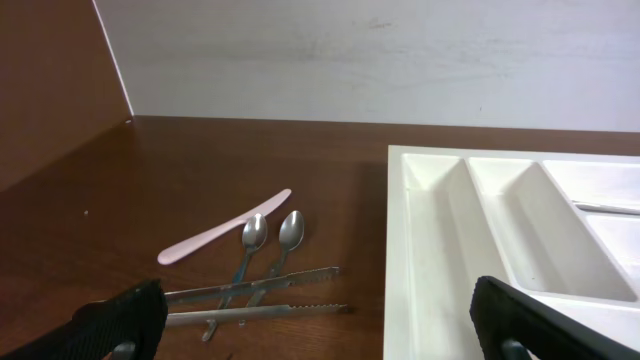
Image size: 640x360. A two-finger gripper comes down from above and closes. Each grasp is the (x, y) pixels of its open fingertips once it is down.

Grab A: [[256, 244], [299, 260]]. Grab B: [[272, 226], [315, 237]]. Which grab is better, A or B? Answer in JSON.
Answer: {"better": "B", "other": "misses"}

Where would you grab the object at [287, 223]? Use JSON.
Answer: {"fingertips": [[275, 227], [310, 236]]}

